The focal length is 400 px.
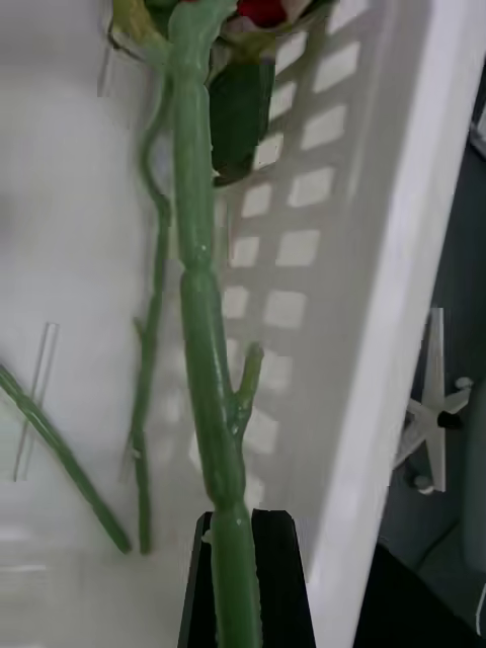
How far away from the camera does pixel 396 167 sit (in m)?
0.123

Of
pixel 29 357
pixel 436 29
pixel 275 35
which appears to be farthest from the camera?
pixel 29 357

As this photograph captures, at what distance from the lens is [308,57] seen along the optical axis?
6.60 inches

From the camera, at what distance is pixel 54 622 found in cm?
15.5

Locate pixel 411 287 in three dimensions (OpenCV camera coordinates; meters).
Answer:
(0.058, -0.013, 0.131)

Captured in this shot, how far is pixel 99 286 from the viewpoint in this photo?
183 millimetres

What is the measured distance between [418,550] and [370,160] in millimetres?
1758

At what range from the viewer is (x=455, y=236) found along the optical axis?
4.655 feet

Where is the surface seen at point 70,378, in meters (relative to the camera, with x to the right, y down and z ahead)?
(-0.077, 0.024, 0.182)

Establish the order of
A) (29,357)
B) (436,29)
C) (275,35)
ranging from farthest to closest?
(29,357), (275,35), (436,29)

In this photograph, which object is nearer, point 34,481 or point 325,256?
point 325,256

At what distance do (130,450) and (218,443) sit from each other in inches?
5.03

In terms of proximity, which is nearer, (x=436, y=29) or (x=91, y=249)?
(x=436, y=29)

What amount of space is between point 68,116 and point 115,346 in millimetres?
103

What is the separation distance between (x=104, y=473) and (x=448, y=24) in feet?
0.733

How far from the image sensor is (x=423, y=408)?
1241mm

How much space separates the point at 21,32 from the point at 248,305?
0.471ft

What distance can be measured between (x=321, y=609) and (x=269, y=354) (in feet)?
0.284

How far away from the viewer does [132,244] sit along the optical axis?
18.8 cm

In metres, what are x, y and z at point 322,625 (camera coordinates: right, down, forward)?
(0.028, 0.099, 0.130)

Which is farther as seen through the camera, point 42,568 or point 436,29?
point 42,568

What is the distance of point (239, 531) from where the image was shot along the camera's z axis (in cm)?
8.3

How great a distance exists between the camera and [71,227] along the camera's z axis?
0.175 meters
